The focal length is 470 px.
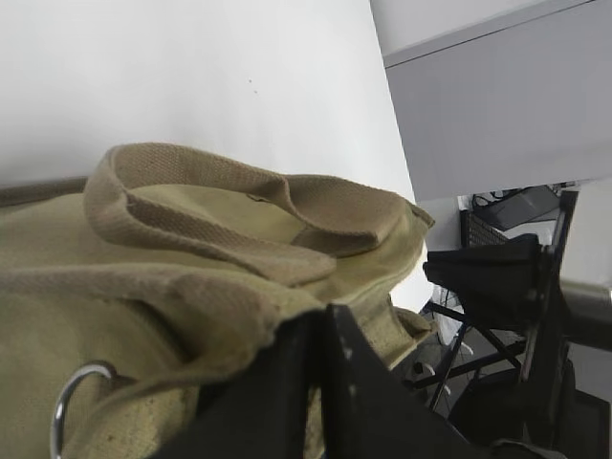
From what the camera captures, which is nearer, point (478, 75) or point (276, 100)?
point (276, 100)

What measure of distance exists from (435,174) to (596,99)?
1.276ft

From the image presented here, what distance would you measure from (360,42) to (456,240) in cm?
83.3

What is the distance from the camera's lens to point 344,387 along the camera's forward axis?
0.262 ft

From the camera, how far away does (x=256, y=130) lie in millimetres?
446

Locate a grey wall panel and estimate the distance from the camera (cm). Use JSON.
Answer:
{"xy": [497, 106], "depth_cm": 112.3}

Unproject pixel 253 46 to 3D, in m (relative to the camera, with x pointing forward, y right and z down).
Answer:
(0.454, -0.050, -0.161)

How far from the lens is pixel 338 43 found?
0.579 meters

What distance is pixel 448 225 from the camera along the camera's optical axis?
1316mm

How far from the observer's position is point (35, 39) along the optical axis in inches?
11.51

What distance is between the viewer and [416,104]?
1221 mm

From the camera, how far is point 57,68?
0.302 metres

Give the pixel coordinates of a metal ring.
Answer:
(77, 403)

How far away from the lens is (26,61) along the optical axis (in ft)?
0.941

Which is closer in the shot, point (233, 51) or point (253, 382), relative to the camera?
point (253, 382)

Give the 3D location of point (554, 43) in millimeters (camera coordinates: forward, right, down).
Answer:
(1025, 536, -368)

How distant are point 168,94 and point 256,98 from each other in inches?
4.05

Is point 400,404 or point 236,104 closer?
point 400,404

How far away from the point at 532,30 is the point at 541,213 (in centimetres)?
66.9
